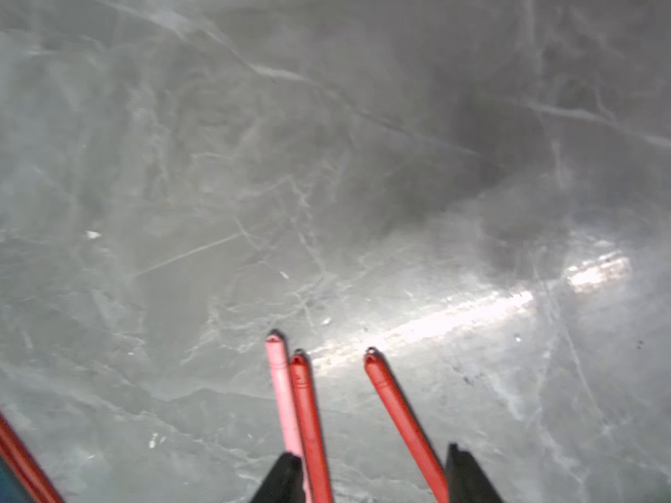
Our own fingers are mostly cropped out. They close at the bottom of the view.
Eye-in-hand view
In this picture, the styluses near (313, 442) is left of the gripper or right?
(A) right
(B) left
B
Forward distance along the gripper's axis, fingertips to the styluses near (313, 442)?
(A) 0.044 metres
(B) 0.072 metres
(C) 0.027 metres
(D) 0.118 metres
B
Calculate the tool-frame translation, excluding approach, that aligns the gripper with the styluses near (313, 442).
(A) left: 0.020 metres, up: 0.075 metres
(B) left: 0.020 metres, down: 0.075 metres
B
